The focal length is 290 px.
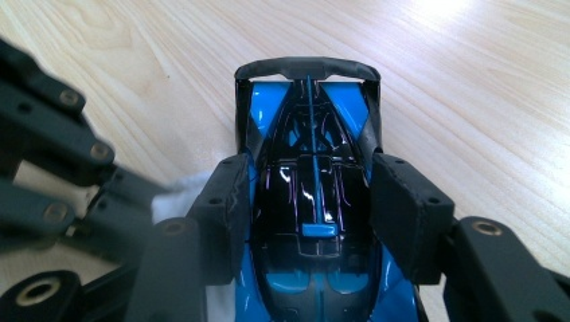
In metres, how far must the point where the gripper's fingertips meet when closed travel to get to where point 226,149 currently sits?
0.057

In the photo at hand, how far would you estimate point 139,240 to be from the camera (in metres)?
0.092

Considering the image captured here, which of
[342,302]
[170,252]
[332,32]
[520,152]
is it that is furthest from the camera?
[332,32]

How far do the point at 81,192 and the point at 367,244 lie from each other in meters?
0.133

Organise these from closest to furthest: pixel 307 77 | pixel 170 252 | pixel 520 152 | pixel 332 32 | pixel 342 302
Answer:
1. pixel 170 252
2. pixel 342 302
3. pixel 307 77
4. pixel 520 152
5. pixel 332 32

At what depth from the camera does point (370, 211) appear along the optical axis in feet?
0.293

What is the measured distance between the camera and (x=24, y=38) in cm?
21.0

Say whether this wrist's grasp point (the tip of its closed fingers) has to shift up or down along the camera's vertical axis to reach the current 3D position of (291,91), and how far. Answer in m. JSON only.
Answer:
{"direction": "up", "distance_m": 0.035}

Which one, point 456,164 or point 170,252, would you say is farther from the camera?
point 456,164

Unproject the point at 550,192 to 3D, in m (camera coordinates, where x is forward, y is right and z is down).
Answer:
(0.138, 0.126, 0.015)

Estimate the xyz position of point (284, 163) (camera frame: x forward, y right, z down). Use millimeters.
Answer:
(95, 0, 1)

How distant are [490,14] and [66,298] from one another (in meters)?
0.299

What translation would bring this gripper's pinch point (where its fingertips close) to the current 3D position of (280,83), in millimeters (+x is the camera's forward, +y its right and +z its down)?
(16, -11, -40)

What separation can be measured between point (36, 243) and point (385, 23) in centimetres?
23.7

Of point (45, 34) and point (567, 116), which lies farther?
point (45, 34)

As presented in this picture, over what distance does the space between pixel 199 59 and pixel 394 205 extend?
0.546ft

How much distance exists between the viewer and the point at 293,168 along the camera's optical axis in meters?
0.093

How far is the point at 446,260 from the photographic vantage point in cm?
6.6

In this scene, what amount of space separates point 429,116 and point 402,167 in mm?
101

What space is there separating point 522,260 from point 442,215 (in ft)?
0.052

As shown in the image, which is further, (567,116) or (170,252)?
(567,116)

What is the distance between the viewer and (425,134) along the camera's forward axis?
158 millimetres

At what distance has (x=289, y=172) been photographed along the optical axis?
0.092 metres

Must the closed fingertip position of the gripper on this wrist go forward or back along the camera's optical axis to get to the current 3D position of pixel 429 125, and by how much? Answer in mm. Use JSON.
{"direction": "forward", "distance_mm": 49}

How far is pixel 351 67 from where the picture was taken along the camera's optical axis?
0.129 meters

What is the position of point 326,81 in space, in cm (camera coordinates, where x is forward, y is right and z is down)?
(12.9, 1.8, -3.5)

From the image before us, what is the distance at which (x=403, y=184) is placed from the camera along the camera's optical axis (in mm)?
73
